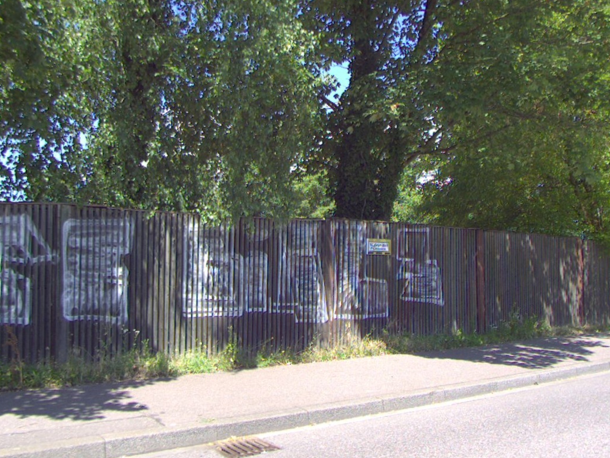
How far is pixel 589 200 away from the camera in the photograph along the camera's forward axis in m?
15.4

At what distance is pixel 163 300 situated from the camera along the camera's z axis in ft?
24.6

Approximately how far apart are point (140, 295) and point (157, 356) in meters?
0.85

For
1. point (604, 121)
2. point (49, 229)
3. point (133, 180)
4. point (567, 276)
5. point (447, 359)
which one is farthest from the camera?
point (567, 276)

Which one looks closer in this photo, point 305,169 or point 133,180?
point 133,180

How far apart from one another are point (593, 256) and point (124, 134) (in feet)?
40.1

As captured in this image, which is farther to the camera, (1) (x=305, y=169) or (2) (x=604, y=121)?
(1) (x=305, y=169)

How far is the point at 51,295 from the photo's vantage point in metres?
6.72

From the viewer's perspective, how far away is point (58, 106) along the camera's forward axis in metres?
7.80

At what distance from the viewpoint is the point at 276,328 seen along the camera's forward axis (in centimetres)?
851

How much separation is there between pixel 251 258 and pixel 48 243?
2827 mm

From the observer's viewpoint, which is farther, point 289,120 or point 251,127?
point 289,120

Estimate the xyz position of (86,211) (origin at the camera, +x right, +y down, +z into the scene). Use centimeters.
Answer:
(-271, -21, 698)

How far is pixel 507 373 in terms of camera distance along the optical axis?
7751 mm

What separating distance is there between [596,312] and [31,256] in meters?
13.2

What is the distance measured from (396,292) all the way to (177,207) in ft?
13.9

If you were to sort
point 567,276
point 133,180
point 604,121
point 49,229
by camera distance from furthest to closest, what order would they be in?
point 567,276, point 604,121, point 133,180, point 49,229

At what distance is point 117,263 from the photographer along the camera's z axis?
23.5 feet

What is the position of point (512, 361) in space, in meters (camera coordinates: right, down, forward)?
(2.95, 1.83, 8.62)

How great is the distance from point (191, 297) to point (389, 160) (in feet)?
16.5

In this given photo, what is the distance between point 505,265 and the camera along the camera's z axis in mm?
12388

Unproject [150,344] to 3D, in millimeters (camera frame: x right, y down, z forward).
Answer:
(-2039, 1453, 7419)

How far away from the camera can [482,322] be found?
38.3 ft
